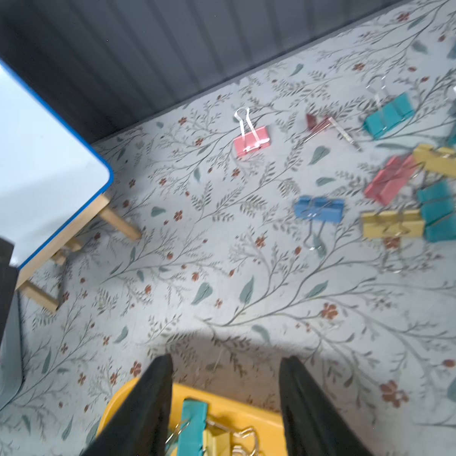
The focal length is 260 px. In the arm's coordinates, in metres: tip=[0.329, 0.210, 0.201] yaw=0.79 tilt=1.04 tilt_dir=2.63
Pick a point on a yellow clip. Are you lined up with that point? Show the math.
Yellow clip: pixel (453, 163)
Spot straight below the gripper: (310, 375)
Offset right in the picture: about 0.166 m
Offset up in the picture: about 0.170 m
Picture right, in the arm's axes = (cos(yaw), sin(yaw)) = (cos(0.79), sin(0.79)) = (0.704, 0.710)
Picture up, in the arm's axes = (-sin(yaw), cos(yaw)) = (-0.710, 0.704)
Move = offset right * picture right + offset up * picture up = 0.166 * (0.704, 0.710) + 0.170 * (-0.710, 0.704) = (-0.004, 0.238) m
Goal = tip + move = (0.329, 0.210) + (-0.004, 0.238) = (0.325, 0.448) m
Length of the move = sqrt((-0.004)^2 + 0.238^2) = 0.238 m
Lined up (within 0.02 m)? 0.238 >= 0.02, so no
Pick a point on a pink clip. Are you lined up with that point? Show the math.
Pink clip: pixel (392, 178)
Spot straight below the gripper: (310, 375)
Offset right in the picture: about 0.112 m
Offset up in the picture: about 0.168 m
Picture right, in the arm's axes = (cos(yaw), sin(yaw)) = (cos(0.79), sin(0.79)) = (0.704, 0.710)
Picture up, in the arm's axes = (-sin(yaw), cos(yaw)) = (-0.710, 0.704)
Move = offset right * picture right + offset up * picture up = 0.112 * (0.704, 0.710) + 0.168 * (-0.710, 0.704) = (-0.040, 0.198) m
Goal = tip + move = (0.329, 0.210) + (-0.040, 0.198) = (0.289, 0.408) m
Length of the move = sqrt((-0.040)^2 + 0.198^2) = 0.202 m
Lined up (within 0.02 m)? 0.202 >= 0.02, so no
